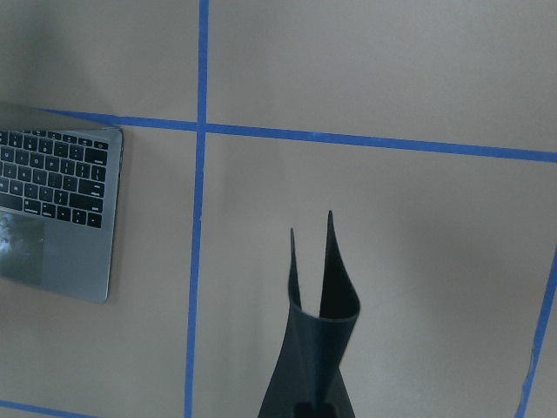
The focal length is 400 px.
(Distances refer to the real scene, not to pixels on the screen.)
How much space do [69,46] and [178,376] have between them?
0.41 metres

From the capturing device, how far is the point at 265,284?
47.1 cm

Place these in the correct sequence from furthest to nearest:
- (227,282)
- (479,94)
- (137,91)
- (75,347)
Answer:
(75,347), (227,282), (137,91), (479,94)

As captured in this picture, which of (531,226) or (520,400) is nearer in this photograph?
(531,226)

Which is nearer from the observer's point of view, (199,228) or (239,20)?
(239,20)

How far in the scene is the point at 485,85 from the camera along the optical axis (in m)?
0.40

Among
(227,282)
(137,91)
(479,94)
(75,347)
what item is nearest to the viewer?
(479,94)

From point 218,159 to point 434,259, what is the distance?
0.26m

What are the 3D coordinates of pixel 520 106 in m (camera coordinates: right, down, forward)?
(0.241, -0.100, 0.399)

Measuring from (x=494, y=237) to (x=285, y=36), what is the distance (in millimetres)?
306

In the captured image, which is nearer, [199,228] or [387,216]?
[387,216]

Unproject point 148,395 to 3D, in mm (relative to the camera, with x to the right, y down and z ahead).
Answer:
(-170, 246, 523)

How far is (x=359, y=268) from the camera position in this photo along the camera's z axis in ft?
1.49

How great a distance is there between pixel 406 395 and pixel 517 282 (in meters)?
0.18

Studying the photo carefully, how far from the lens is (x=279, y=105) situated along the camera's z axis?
0.43m

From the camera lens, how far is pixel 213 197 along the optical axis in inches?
18.01

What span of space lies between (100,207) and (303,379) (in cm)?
39.2

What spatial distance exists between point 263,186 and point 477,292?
263 mm

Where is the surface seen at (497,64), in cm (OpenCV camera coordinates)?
(21.5, -14.0, 39.4)

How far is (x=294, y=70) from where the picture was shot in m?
0.42

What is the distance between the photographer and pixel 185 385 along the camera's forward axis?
0.51 m

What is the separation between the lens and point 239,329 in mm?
487

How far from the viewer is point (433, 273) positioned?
444 millimetres
